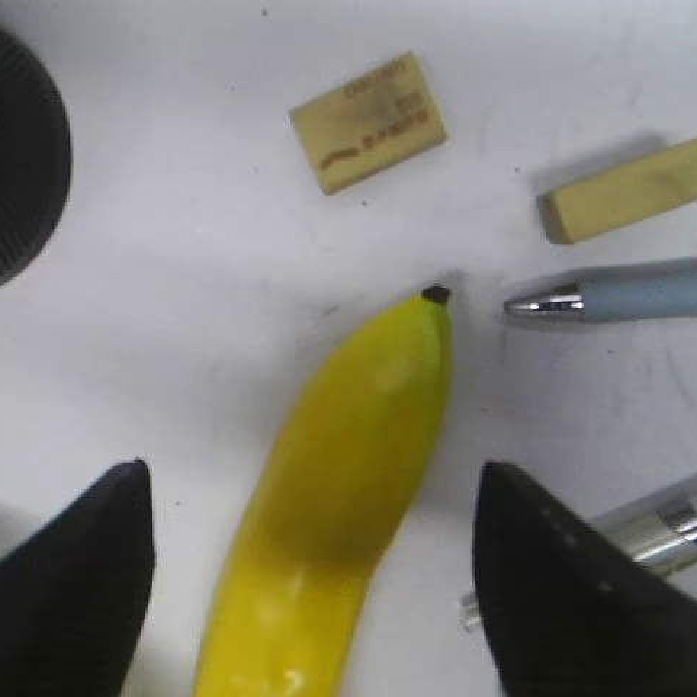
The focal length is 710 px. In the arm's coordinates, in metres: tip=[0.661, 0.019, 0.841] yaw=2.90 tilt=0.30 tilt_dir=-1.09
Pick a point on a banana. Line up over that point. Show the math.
Banana: pixel (359, 434)
Going straight down, the gripper lands at: (347, 451)
Gap right in the picture ≈ 0.003 m
Gap up in the picture ≈ 0.005 m
Picture right, in the arm's axes = (cos(yaw), sin(yaw)) = (cos(2.90), sin(2.90)) = (-0.971, 0.239)
Picture up, in the arm's axes = (-sin(yaw), cos(yaw)) = (-0.239, -0.971)
Move = gap right × picture right + gap up × picture up = 0.003 × (-0.971, 0.239) + 0.005 × (-0.239, -0.971) = (-0.004, -0.004) m
New position = tip + move = (0.661, 0.019) + (-0.004, -0.004) = (0.657, 0.015) m
Distance to move = √((-0.004)² + (-0.004)²) = 0.006 m
Lined up to begin with (within 0.02 m)? 0.006 < 0.02, so yes
